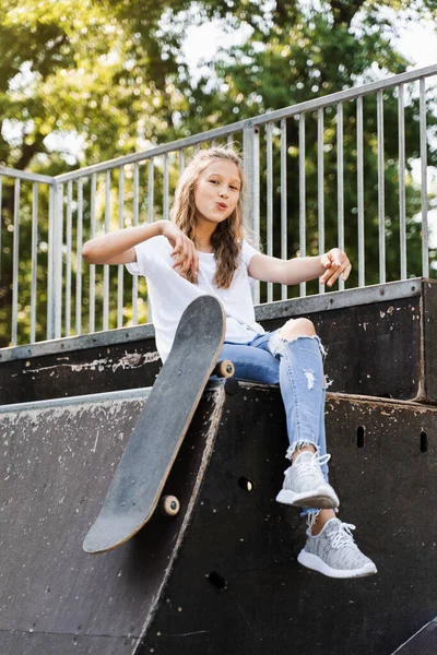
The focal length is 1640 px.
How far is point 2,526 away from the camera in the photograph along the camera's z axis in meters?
5.61

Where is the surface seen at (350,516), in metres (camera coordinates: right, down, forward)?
(0.43, 0.62, 5.39)

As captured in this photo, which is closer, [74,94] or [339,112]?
[339,112]

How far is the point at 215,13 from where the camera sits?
29.0m

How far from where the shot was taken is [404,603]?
18.6 ft

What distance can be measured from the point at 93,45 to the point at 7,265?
4.85 metres

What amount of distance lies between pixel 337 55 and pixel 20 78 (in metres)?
6.07

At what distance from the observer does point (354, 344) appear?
21.6 ft

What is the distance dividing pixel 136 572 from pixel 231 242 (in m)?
1.89

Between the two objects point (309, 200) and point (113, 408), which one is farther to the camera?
point (309, 200)

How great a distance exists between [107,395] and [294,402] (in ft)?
2.70

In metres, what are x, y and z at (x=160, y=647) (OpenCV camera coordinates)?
(-0.16, 0.86, 4.38)

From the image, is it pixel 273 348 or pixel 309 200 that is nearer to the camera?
pixel 273 348

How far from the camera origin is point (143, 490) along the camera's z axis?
460cm

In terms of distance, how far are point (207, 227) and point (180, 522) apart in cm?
187

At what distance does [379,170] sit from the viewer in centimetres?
723

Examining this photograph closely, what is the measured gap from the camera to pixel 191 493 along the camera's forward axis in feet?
15.1

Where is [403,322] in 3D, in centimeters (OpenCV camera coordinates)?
(72, -2, 635)

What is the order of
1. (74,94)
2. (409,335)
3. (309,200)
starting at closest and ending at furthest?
(409,335)
(309,200)
(74,94)

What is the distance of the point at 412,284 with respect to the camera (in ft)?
20.7

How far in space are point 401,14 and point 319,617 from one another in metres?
23.3

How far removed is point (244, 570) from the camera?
4790 mm

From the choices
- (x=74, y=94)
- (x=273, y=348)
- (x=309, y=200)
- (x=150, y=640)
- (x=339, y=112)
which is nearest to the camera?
(x=150, y=640)
